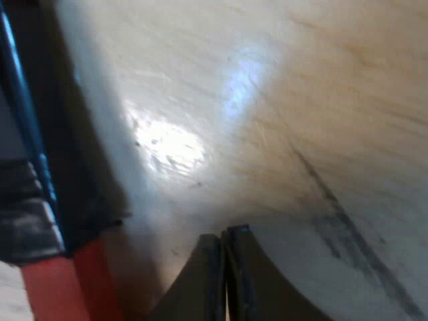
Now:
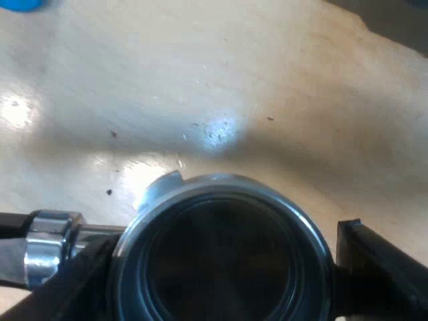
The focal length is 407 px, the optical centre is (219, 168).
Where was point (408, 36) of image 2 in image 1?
out of view
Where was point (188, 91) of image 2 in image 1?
out of view
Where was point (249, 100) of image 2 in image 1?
out of view
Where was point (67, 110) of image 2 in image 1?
out of view
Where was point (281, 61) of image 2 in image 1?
out of view
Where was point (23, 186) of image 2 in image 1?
out of view
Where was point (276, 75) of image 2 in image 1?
out of view
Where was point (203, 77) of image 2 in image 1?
out of view
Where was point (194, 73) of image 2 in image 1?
out of view
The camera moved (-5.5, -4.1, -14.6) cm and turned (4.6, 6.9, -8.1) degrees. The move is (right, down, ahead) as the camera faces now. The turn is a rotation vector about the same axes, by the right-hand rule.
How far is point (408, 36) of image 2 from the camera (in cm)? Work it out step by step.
Same point in image 1: out of view, so can't triangulate
Estimated depth ≈ 23.4 cm
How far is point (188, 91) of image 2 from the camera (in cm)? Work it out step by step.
Same point in image 1: out of view, so can't triangulate
Estimated depth ≈ 25.7 cm
